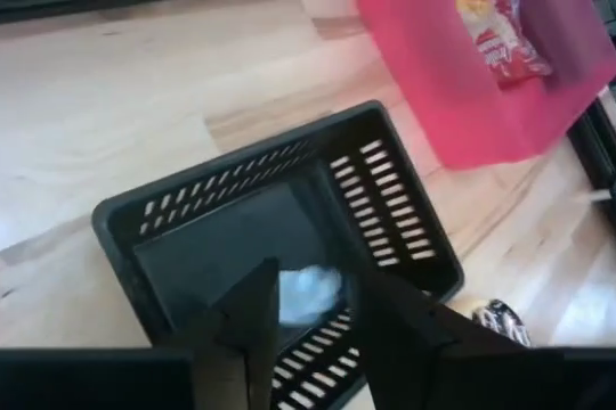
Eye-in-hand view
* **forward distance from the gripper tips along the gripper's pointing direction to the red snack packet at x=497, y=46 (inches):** 11.6
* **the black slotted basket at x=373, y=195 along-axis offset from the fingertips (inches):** 4.5
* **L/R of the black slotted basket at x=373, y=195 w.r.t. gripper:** right
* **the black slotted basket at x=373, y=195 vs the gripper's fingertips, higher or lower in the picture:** higher
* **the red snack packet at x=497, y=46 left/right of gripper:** right
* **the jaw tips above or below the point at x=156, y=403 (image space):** above
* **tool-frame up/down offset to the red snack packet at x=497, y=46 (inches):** up: 3.3
